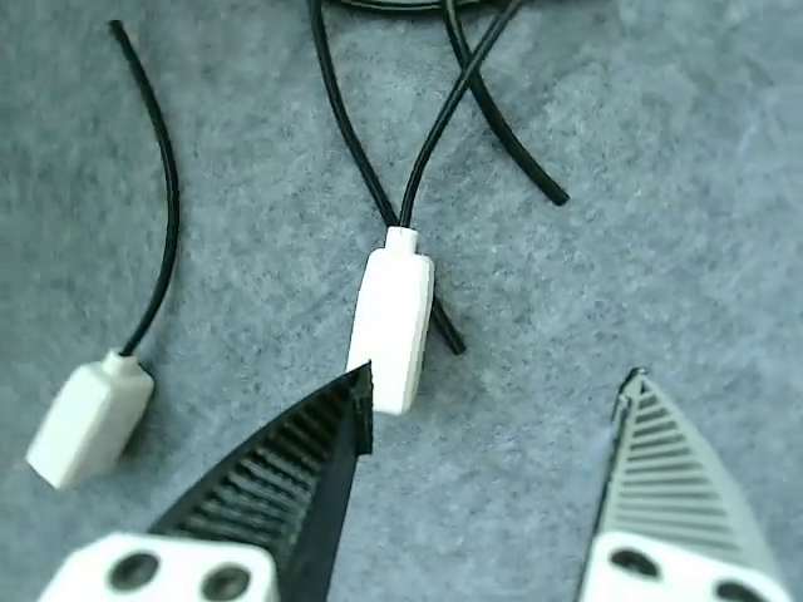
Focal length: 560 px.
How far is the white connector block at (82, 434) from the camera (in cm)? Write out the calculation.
True size ≈ 5.8 cm
Edge pixels: (54, 487), (125, 358)
Size in the image = √((125 − 54)² + (487 − 358)²) = 147 px
Distance from the camera = focal length × true size / size in the image = 560 × 5.8 / 147 = 22.1 cm
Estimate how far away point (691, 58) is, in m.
0.167
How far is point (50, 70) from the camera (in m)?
0.226
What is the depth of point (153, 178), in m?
0.222
